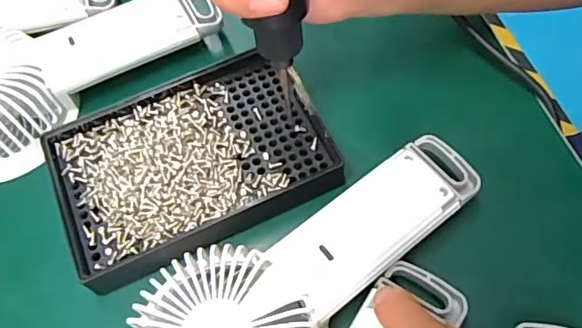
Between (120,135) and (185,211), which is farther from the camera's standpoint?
(120,135)

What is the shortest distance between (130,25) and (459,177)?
0.660 feet

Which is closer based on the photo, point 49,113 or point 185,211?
point 185,211

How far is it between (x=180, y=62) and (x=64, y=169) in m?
0.094

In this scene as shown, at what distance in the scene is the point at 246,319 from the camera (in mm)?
206

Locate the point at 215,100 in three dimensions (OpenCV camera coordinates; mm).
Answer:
(-42, -36, 286)

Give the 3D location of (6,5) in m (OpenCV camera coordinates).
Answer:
(-0.173, -0.096, 0.310)

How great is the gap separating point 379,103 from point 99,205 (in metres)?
0.162

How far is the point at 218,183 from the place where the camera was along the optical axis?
258 mm

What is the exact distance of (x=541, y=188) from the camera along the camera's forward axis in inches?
10.56

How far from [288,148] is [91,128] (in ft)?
0.357

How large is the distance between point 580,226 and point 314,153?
0.139 metres

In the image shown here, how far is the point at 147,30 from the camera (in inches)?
11.63

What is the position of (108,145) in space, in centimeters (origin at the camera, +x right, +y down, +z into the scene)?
(-9.7, -1.0, 27.3)

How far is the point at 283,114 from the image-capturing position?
0.279 metres

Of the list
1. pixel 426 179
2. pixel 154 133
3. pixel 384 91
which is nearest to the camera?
pixel 426 179

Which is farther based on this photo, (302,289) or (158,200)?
(158,200)

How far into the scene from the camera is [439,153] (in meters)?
0.256

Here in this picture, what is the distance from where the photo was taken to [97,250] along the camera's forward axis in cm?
25.0

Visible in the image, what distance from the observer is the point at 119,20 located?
29.8cm

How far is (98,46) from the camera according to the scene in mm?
289

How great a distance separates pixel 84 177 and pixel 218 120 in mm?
76

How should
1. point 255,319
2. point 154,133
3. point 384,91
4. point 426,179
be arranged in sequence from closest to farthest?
point 255,319 → point 426,179 → point 154,133 → point 384,91
